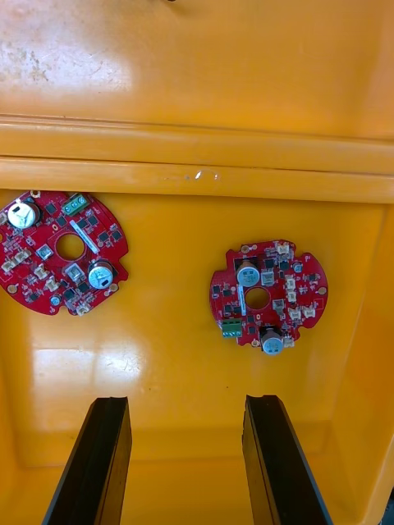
Of two statements, 'the round red circuit board at (293, 292) is left of the centre' and 'the round red circuit board at (293, 292) is right of the centre', which is false, the first or the second?
the first
If the two vertical halves of the frame changed places, would the round red circuit board at (293, 292) be found to the left of the centre line?
yes
